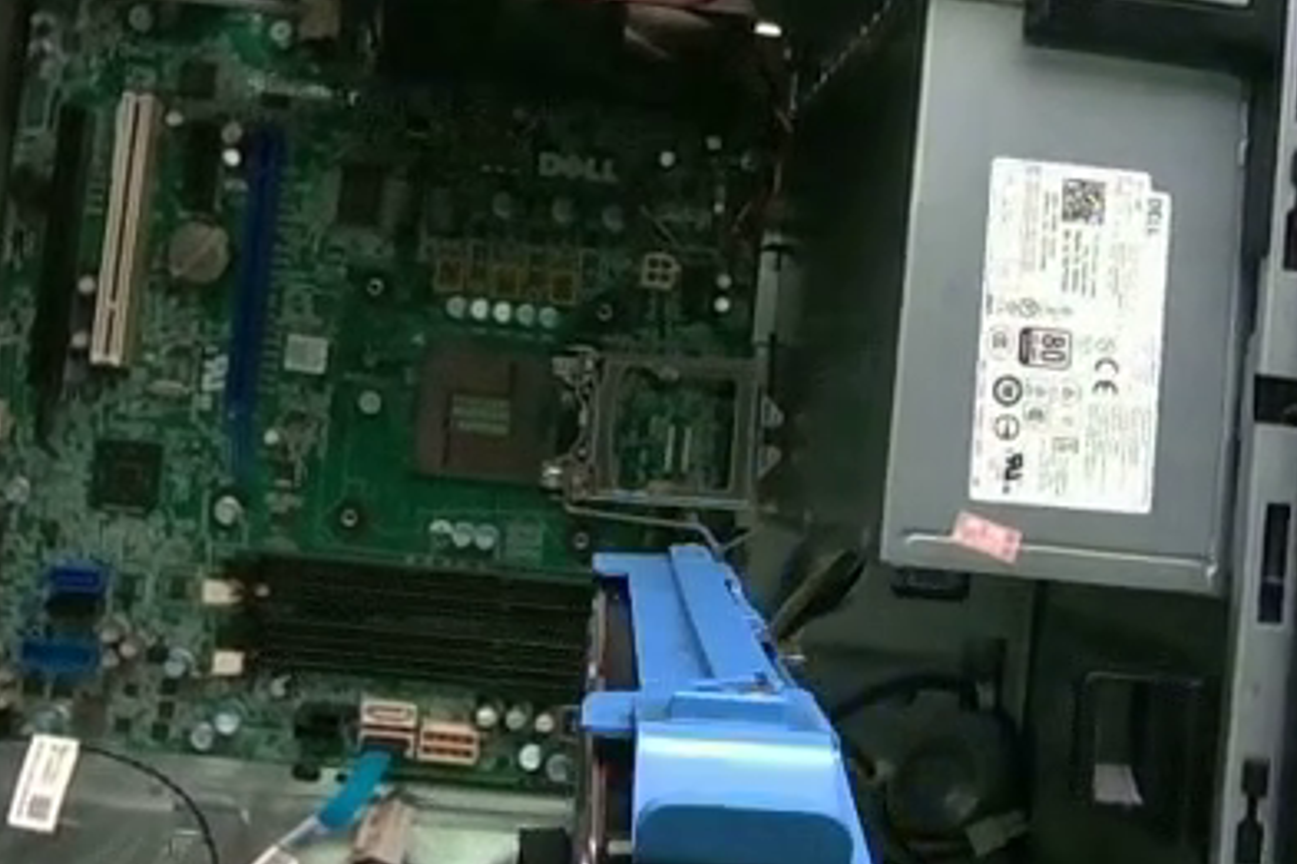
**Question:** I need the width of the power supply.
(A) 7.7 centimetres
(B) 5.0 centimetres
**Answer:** A

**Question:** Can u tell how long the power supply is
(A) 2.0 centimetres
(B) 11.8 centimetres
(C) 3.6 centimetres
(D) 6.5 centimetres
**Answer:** B

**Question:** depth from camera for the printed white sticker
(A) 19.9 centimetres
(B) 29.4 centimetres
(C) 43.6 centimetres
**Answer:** B

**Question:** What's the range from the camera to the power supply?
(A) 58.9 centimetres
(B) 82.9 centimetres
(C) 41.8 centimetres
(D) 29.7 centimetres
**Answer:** D

